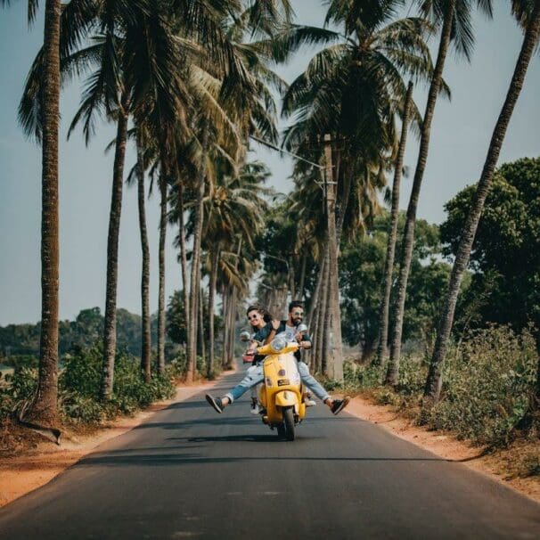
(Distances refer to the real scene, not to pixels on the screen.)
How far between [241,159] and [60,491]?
32884 mm

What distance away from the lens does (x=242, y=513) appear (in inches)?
253

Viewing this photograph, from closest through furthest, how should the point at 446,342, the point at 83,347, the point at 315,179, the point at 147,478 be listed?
the point at 147,478 → the point at 446,342 → the point at 83,347 → the point at 315,179

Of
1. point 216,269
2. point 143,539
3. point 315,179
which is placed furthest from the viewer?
point 216,269

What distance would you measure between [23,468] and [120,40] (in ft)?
36.1

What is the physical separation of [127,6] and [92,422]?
25.0 ft

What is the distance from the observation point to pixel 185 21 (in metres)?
16.1

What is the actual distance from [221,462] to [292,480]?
163cm

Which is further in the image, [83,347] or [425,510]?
[83,347]

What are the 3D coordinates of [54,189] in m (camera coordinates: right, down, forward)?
(-3.31, -1.24, 13.01)

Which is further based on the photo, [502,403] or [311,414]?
[311,414]

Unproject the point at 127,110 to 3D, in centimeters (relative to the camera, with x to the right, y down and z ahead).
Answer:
(-330, -372, 1966)

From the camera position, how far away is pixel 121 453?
10961 millimetres

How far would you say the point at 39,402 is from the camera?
1262 centimetres

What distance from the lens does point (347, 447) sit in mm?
10773

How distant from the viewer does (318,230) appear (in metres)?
41.8

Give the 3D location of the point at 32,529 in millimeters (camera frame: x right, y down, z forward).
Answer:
(-1697, 1856, 6047)

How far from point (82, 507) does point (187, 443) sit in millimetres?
4995

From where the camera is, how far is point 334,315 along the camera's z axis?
103 feet

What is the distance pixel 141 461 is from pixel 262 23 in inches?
474

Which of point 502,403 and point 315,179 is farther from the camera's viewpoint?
point 315,179

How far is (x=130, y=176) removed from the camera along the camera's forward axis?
3350cm

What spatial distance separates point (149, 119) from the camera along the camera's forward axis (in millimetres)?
17734
